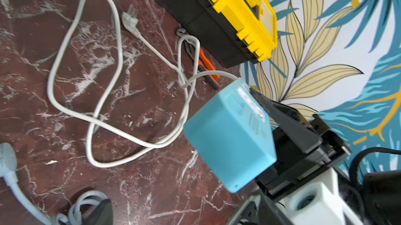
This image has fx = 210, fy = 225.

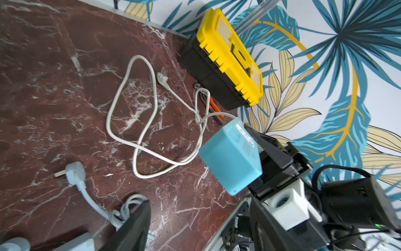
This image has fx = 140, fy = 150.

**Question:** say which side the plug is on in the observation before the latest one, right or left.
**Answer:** left

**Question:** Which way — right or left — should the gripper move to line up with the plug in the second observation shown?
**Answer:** left

